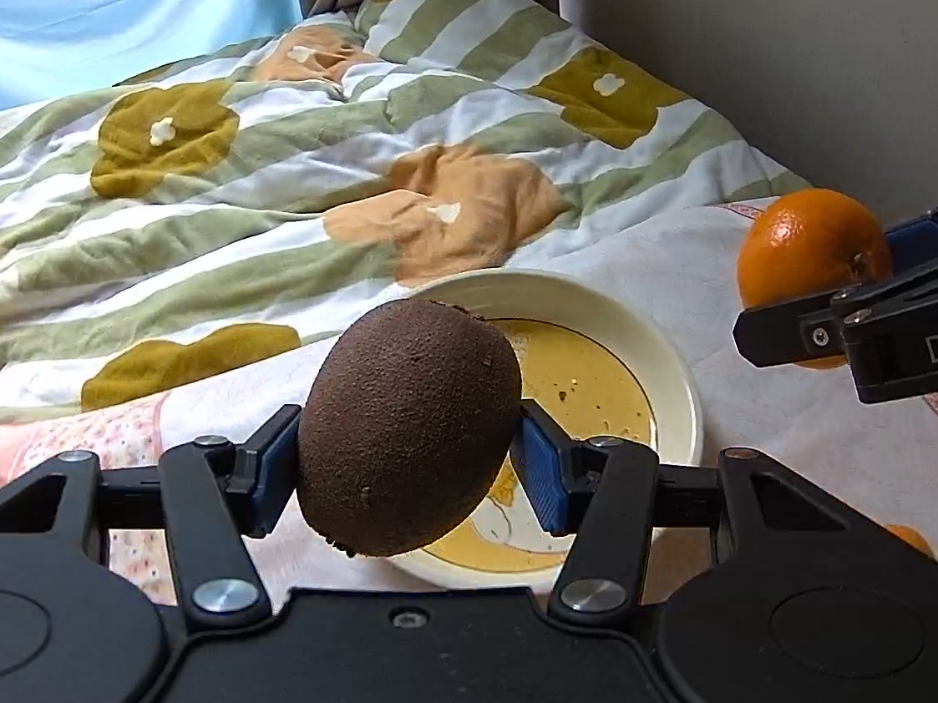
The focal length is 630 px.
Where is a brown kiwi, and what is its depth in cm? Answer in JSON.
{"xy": [412, 410], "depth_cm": 12.1}
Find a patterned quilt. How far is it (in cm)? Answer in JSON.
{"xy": [190, 221], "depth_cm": 76.4}
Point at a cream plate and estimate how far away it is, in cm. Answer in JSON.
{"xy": [611, 346], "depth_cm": 34.6}
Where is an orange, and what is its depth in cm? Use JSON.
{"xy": [816, 240], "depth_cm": 15.4}
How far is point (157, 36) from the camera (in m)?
1.29
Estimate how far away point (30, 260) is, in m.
0.72
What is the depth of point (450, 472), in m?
0.12
